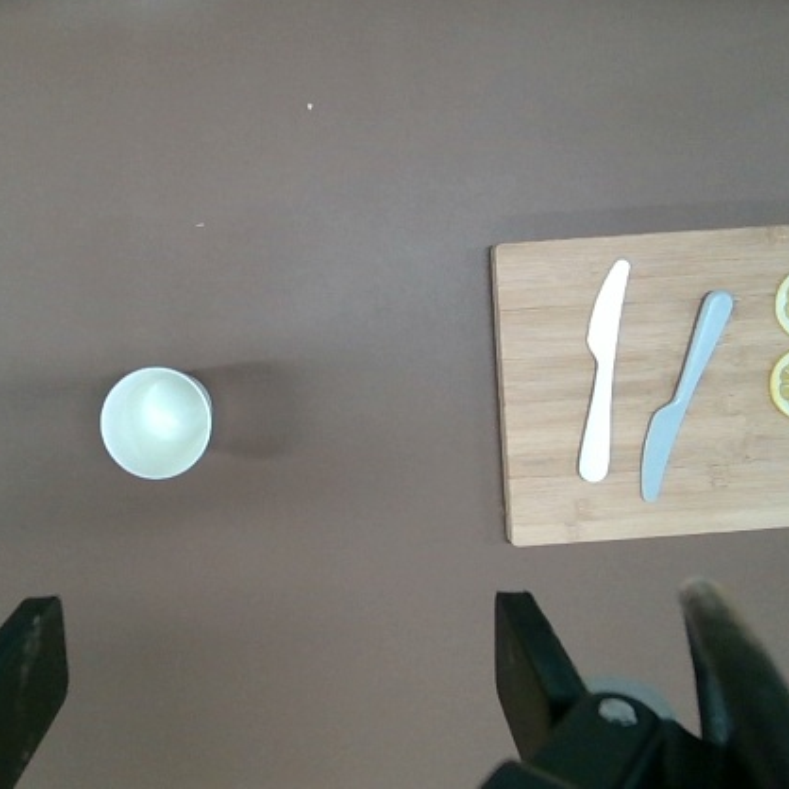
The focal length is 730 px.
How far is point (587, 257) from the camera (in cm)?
56.5
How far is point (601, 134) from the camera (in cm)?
57.5
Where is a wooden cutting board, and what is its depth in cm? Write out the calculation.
Position in the image: (748, 469)
Edge pixels: (699, 233), (718, 530)
Apparent size = sqrt((718 - 699)^2 + (530 - 233)^2) = 298 px
Actual size ≈ 23.5 cm
Distance = focal length * actual size / apparent size = 730 * 23.5 / 298 = 57.6 cm
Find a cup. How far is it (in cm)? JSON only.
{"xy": [157, 416], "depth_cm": 58.0}
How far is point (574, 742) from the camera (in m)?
0.10
